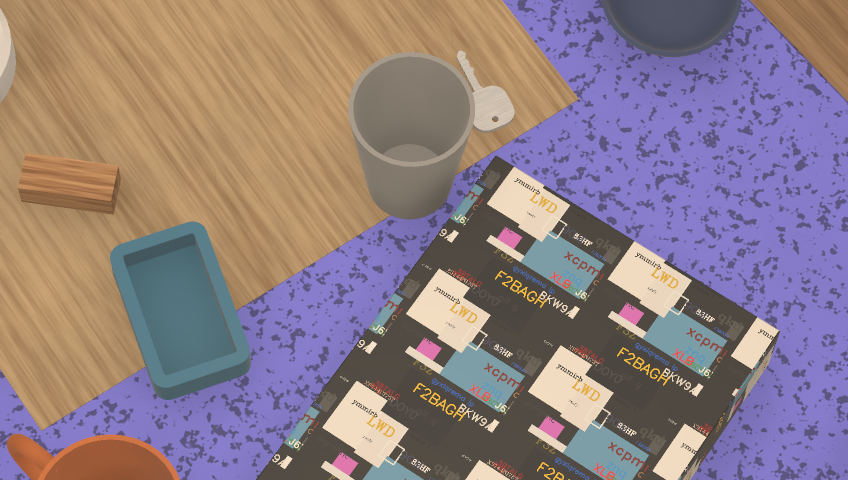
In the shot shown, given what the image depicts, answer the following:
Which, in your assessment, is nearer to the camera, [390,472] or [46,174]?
[390,472]

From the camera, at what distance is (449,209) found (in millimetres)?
1767

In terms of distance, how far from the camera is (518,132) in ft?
5.864

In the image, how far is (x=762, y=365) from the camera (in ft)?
5.582

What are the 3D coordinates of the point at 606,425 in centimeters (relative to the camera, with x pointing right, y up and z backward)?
(10.3, -10.5, -165.5)

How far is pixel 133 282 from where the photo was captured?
174.1 cm

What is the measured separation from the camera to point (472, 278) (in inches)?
66.51

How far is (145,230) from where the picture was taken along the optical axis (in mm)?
1757

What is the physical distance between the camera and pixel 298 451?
1.646 metres

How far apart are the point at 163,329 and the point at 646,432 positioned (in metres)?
0.295

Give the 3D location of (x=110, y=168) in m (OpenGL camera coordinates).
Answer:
(-0.187, 0.043, -1.751)

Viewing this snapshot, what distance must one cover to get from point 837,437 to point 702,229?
15.2 cm

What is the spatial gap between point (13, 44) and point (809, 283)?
508 millimetres

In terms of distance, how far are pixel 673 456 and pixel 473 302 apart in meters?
0.145

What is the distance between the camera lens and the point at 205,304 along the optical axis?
1.736 metres

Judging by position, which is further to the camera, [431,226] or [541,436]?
[431,226]
